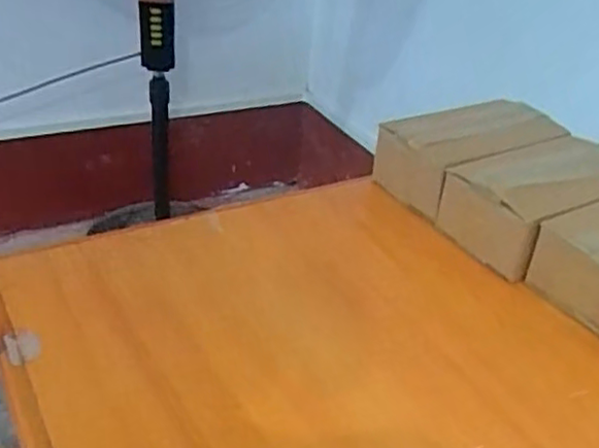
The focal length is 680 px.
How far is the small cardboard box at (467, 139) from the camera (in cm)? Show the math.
Edges: (386, 190), (524, 103)
True size ≈ 19.1 cm
Apparent size = √((524 − 386)² + (190 − 103)²) = 163 px
Depth = focal length × true size ÷ apparent size = 680 × 19.1 ÷ 163 = 79.7 cm
